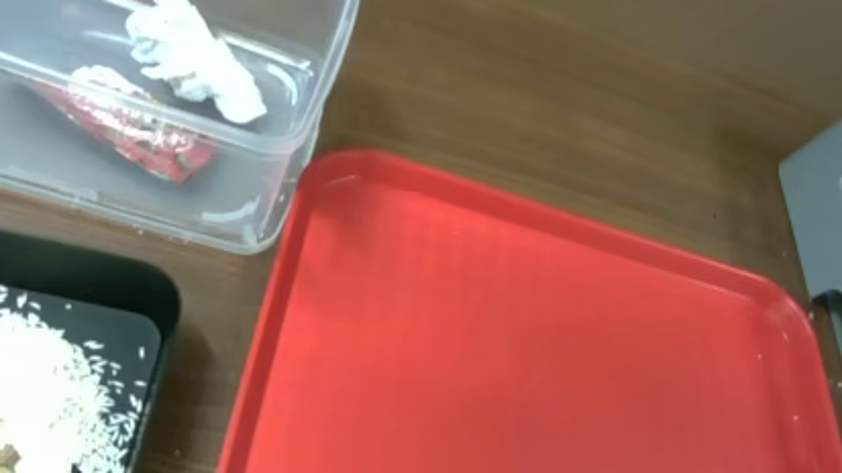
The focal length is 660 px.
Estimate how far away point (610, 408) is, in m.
0.431
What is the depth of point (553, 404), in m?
0.419
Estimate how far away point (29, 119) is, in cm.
34.6
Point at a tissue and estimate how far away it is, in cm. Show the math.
Location: (186, 56)
Opposite edges: (170, 84), (220, 41)
Size in pixels = √((220 - 170)² + (84 - 41)²) = 66 px
Actual size ≈ 4.3 cm
Depth = focal length × actual size / size in pixels = 660 × 4.3 / 66 = 43.0 cm
